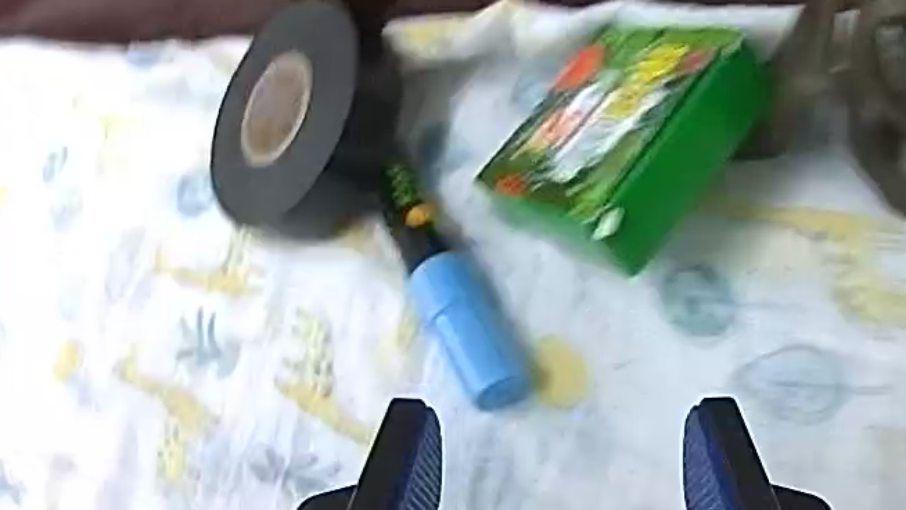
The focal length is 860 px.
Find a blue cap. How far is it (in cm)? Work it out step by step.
Position in the image: (448, 295)
Opposite edges: (429, 258), (508, 403)
Span in pixels = sqrt((508 - 429)^2 + (403 - 258)^2) = 165 px
Real span ≈ 4.2 cm
Distance = focal length * real span / span in pixels = 860 * 4.2 / 165 = 21.9 cm
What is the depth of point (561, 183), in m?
0.19
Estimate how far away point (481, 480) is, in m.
0.20
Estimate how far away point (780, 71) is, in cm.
18.4
